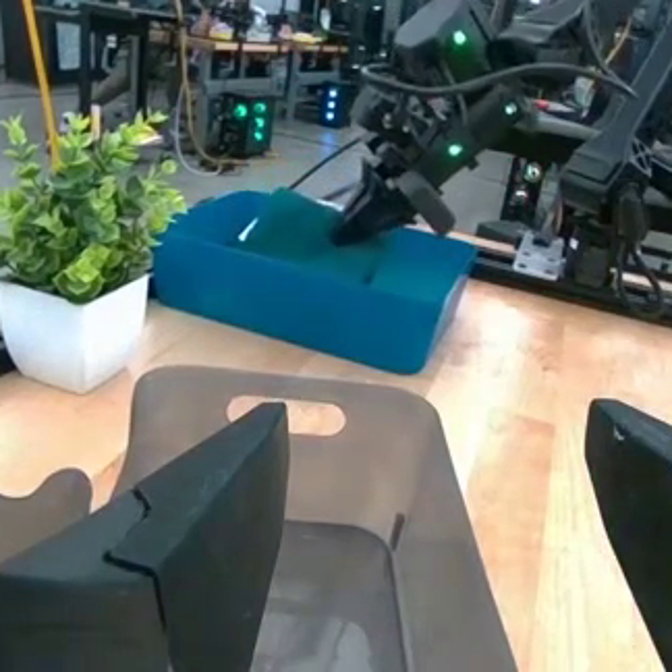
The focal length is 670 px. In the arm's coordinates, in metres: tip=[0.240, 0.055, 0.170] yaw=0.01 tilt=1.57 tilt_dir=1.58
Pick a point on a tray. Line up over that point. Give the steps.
Tray: at (328, 299)
Going straight down, the gripper lands: below the image
Offset right in the image: about -0.025 m
Offset up in the image: about 0.386 m
Image right, in the arm's axes = (cos(yaw), sin(yaw)) = (cos(0.01), sin(0.01)) = (1.000, 0.010)
Image up, in the arm's axes = (-sin(yaw), cos(yaw)) = (-0.010, 1.000)
Move = offset right * image right + offset up * image up = -0.025 * (1.000, 0.010) + 0.386 * (-0.010, 1.000) = (-0.029, 0.386) m
Goal = tip + move = (0.240, 0.055) + (-0.029, 0.386) = (0.211, 0.441) m
Distance to move = sqrt((-0.029)^2 + 0.386^2) = 0.387 m
Lined up to begin with (within 0.02 m)? 0.387 >= 0.02, so no
